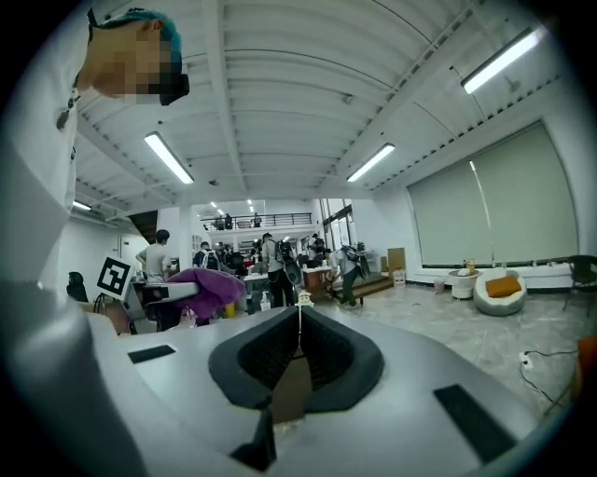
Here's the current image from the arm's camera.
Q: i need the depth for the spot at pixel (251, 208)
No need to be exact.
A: Estimated at 4.0 m.
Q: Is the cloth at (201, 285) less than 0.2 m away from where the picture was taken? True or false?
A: false
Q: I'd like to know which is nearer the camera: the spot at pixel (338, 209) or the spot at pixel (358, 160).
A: Pretty sure it's the spot at pixel (358, 160).
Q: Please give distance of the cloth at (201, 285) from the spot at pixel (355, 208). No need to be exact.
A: The distance is about 5.1 m.
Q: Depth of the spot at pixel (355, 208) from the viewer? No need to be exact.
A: It's roughly 4.7 m from the lens.
